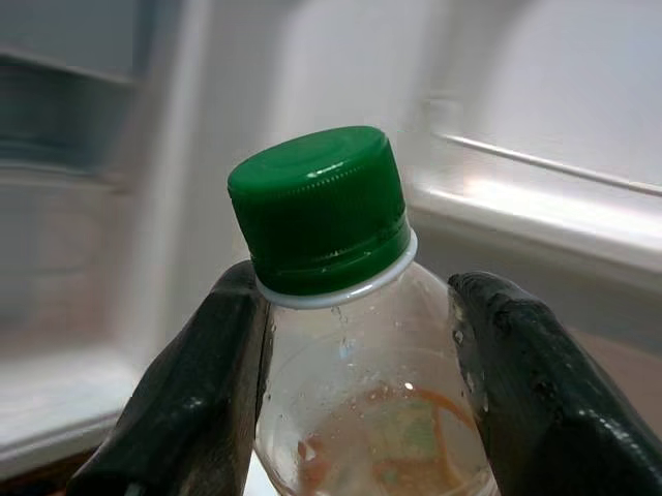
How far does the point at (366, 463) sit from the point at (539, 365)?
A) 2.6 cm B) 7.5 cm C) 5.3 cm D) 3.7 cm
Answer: C)
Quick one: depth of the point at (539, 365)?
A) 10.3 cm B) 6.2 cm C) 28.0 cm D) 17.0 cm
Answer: B)
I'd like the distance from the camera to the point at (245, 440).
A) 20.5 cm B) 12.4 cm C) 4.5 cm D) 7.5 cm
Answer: D)
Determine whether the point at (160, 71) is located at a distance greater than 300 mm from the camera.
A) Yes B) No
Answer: A)
